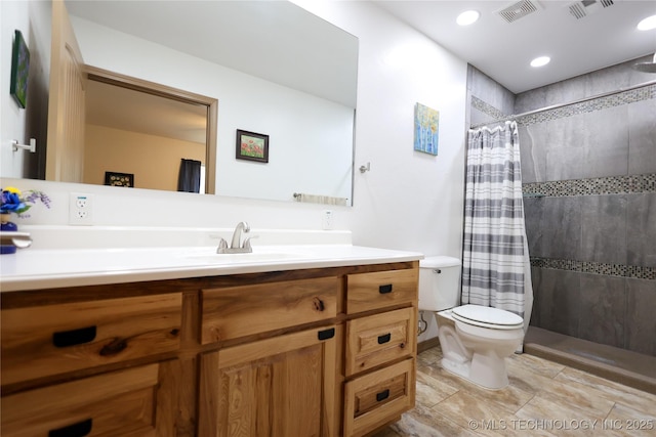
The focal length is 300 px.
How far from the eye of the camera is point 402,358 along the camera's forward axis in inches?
55.4

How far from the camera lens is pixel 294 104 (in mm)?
1694

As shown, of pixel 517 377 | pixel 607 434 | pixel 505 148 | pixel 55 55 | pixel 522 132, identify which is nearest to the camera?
pixel 55 55

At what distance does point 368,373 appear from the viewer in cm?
127

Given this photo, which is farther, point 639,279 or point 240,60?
point 639,279

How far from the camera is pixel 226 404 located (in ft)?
2.93

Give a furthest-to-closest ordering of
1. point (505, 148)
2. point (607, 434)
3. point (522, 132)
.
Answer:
point (522, 132) → point (505, 148) → point (607, 434)

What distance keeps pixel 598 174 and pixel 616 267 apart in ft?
2.57

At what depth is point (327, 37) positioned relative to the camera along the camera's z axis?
1.78m

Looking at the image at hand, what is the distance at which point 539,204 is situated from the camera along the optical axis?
9.53ft

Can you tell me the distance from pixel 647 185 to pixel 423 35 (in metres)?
2.06

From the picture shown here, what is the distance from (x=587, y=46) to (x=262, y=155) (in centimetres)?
269

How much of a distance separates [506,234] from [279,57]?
202cm

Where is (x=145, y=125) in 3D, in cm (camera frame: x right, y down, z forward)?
(-76, -39, 126)

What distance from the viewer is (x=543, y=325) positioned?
9.30 feet

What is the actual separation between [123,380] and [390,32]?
2335 millimetres

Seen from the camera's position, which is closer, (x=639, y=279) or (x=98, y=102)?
(x=98, y=102)

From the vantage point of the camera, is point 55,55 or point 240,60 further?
point 240,60

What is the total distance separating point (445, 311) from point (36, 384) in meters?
2.12

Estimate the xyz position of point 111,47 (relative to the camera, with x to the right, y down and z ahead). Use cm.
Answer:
(-87, -69, 121)

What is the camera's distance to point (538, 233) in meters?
2.89

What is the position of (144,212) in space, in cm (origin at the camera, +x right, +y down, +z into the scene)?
(-78, -3, 128)

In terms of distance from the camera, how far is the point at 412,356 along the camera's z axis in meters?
1.45
